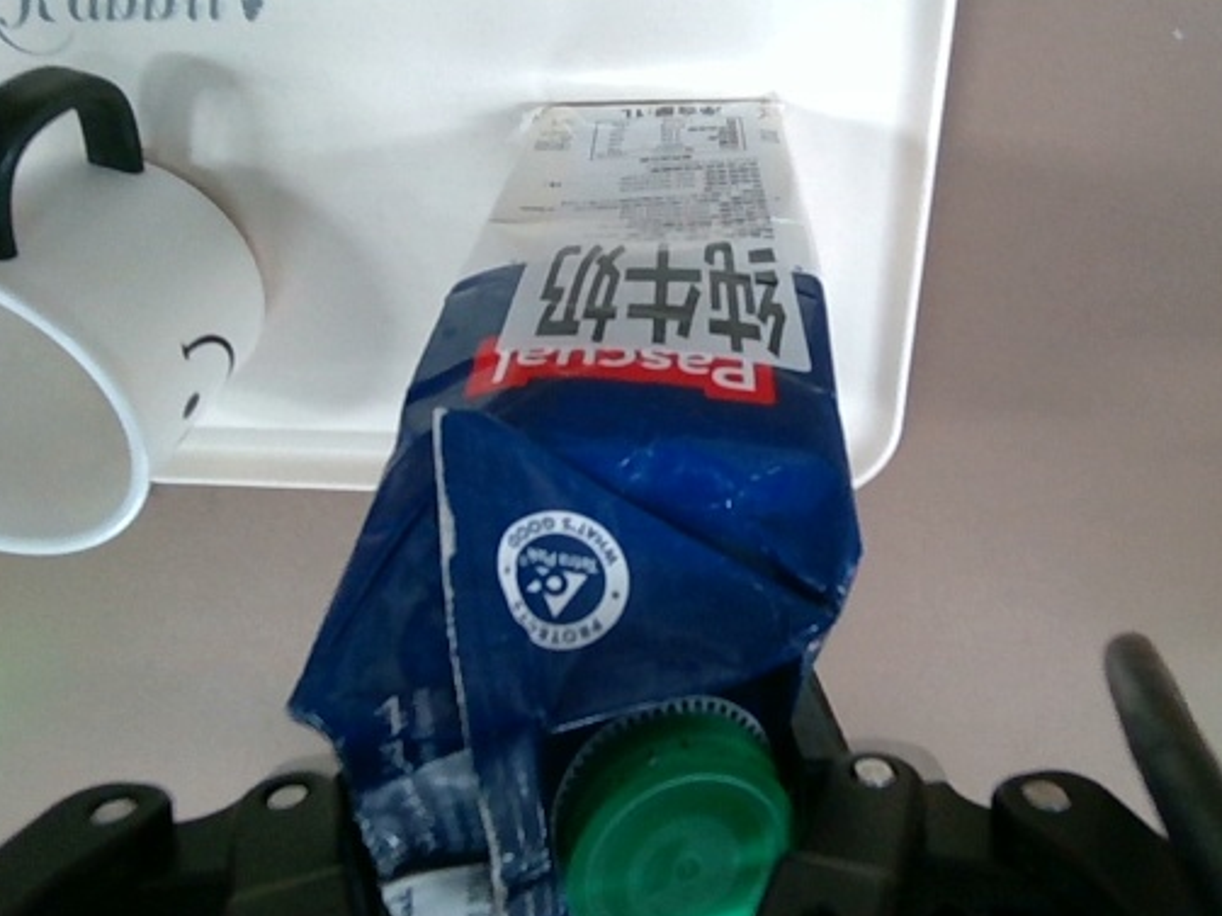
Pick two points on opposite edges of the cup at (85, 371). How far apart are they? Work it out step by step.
Physical size ~ 12.8 cm
Edges: (85, 74), (85, 547)
Size in the image = 547 - 74 = 473 px
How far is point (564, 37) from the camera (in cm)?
26.3
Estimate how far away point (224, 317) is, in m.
0.28
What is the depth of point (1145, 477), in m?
0.34
